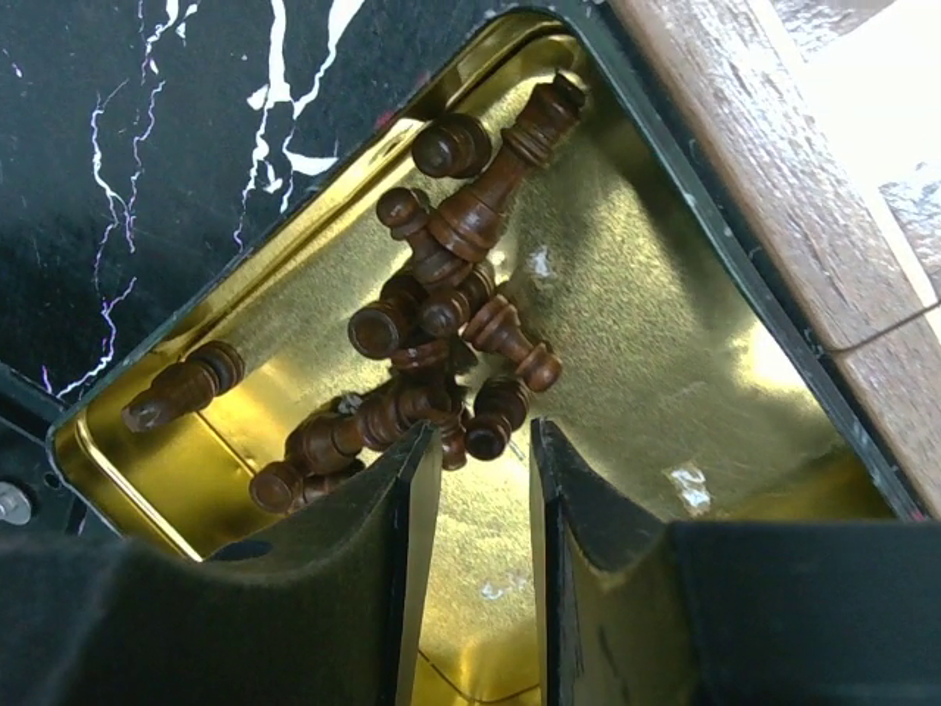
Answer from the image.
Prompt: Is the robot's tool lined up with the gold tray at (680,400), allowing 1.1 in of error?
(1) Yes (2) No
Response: (2) No

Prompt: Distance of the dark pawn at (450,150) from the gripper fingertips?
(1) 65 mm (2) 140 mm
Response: (1) 65 mm

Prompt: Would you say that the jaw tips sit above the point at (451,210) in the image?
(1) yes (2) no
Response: (2) no

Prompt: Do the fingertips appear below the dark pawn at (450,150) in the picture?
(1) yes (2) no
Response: (1) yes

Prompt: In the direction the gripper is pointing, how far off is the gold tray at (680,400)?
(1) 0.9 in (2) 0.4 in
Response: (1) 0.9 in

